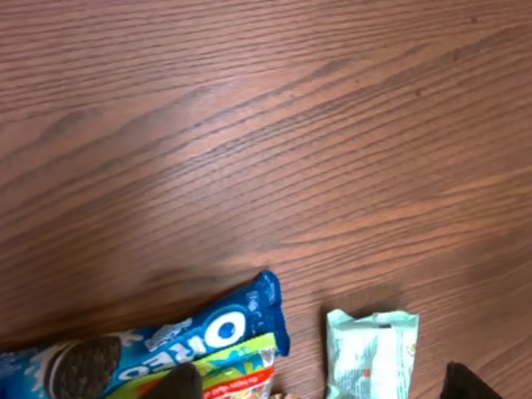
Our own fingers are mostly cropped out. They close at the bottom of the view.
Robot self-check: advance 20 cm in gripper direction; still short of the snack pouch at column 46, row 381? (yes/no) No.
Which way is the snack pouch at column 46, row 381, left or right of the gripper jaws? Left.
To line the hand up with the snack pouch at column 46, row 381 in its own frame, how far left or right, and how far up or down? 15.9 cm to the left, 11.6 cm down.
